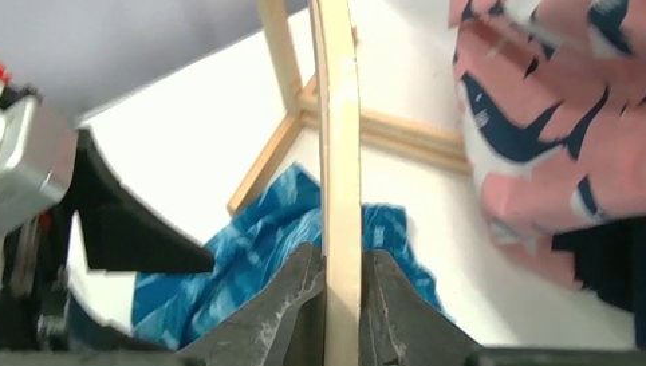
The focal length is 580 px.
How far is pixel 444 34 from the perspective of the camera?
2.294 ft

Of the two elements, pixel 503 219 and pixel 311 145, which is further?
pixel 311 145

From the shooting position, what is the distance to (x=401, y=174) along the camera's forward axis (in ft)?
1.932

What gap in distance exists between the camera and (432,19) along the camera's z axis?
0.720 metres

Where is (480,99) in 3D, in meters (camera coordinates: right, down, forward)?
(0.132, -0.069, 0.477)

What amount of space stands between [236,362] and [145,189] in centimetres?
57.2

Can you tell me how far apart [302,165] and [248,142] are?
70 millimetres

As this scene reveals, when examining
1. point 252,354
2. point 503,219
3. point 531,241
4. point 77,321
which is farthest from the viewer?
point 531,241

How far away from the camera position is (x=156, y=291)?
0.504m

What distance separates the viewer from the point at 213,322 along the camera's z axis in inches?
18.36

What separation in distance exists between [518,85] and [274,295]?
40.4 cm

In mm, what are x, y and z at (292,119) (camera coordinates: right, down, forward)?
(-32, -67, 623)

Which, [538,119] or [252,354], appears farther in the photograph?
[538,119]

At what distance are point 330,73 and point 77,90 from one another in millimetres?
676

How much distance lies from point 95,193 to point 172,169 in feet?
1.019

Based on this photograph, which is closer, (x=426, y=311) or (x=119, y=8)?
(x=426, y=311)

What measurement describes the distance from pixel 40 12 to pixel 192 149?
21.6 cm

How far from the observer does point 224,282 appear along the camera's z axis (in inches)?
19.04

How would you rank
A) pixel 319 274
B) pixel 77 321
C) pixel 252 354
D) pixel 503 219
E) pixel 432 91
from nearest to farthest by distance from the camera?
pixel 252 354 < pixel 319 274 < pixel 77 321 < pixel 503 219 < pixel 432 91

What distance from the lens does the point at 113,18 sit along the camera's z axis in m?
0.680

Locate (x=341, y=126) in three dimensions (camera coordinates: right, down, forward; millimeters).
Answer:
(4, -12, 120)

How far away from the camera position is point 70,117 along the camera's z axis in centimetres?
74.3

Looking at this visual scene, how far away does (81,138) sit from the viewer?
30.5cm
